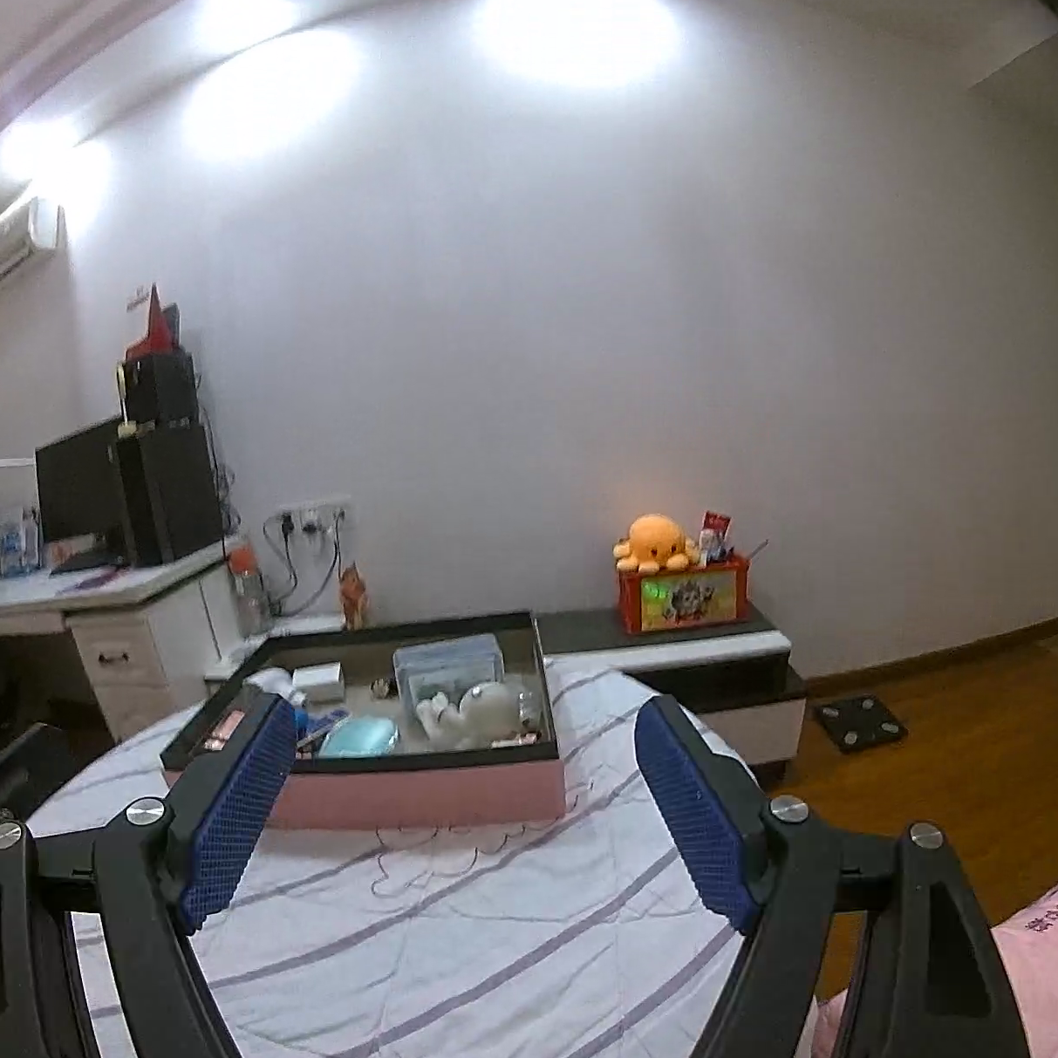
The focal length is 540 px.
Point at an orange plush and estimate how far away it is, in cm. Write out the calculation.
Location: (654, 546)
Opposite edges: (651, 515), (658, 570)
Span in pixels = √((658 − 651)² + (570 − 515)²) = 55 px
Real span ≈ 13.6 cm
Distance from the camera = focal length × real span / span in pixels = 540 × 13.6 / 55 = 133.5 cm
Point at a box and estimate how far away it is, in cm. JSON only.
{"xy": [707, 593], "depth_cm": 123.7}
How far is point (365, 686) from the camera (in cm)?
52.1
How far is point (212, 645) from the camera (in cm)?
135.5
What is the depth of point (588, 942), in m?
0.209
